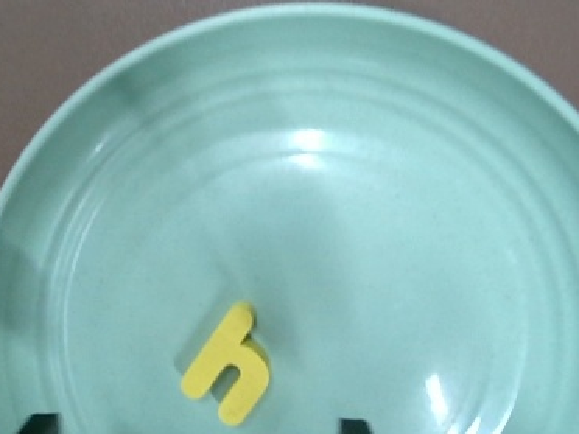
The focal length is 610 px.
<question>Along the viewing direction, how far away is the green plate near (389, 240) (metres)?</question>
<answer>roughly 0.189 m</answer>
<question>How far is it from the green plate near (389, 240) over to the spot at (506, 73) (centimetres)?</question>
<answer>roughly 5.8 cm</answer>
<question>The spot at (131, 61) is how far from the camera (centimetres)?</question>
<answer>roughly 16.3 cm</answer>
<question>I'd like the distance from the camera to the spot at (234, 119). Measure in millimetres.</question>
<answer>roughly 185 mm</answer>
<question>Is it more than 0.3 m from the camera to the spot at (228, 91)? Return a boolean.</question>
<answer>false</answer>
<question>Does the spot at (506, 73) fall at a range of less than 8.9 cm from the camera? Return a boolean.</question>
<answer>false</answer>
